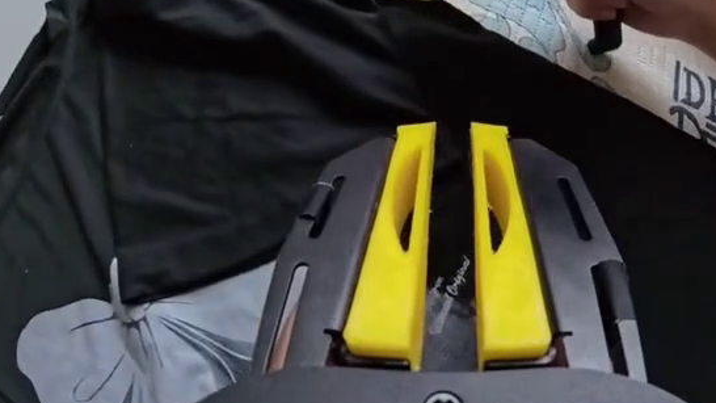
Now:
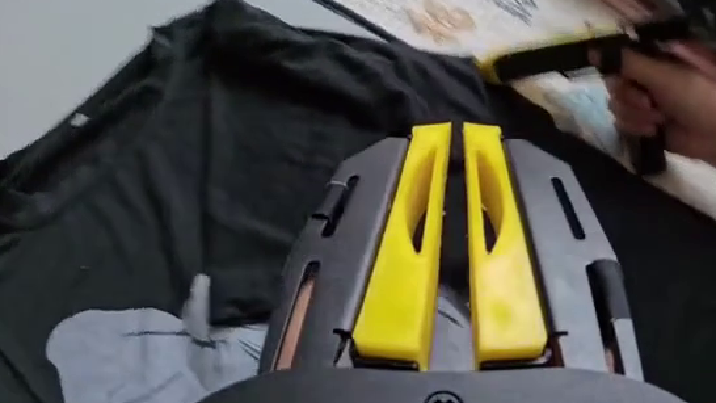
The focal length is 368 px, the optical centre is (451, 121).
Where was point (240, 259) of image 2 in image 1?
[144, 233]
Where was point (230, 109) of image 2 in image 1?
[124, 71]
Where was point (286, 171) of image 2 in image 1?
[181, 128]
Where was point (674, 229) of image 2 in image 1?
[622, 145]
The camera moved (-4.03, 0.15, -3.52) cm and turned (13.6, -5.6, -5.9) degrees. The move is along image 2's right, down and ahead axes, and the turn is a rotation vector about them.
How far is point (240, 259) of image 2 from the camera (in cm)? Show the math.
Match in image 1: (144, 233)
Lens distortion: too large to triangulate
Estimated depth ~ 21.0 cm
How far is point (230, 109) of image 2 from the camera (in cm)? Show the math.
Match in image 1: (124, 71)
Lens distortion: too large to triangulate
Estimated depth ~ 28.1 cm
